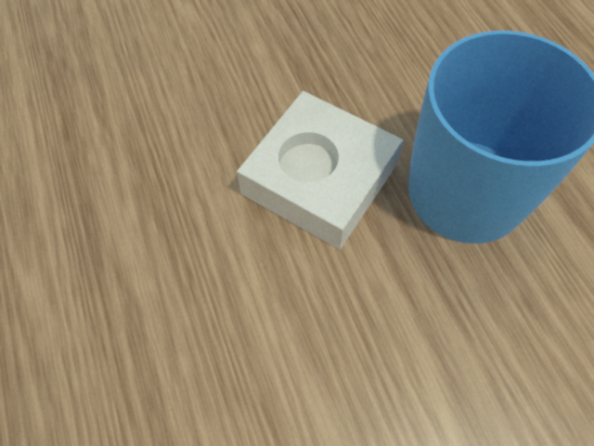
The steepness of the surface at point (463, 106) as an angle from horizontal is 86°.
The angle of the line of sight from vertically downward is 28°.
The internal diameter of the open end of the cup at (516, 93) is 0.08 meters.
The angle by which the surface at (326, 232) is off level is 90°.
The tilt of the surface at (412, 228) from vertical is 90°.
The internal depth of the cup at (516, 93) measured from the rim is 0.09 meters.
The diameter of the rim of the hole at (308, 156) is 0.04 meters.
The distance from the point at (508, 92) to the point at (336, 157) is 0.11 meters.
